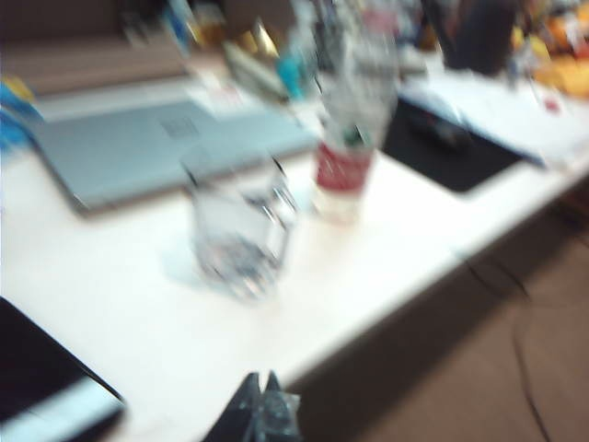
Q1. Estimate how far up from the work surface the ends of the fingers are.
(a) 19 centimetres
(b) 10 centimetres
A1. (a)

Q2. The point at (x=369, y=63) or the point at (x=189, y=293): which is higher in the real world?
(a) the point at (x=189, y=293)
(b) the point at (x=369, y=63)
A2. (b)

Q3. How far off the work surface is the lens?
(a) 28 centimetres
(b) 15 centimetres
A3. (a)

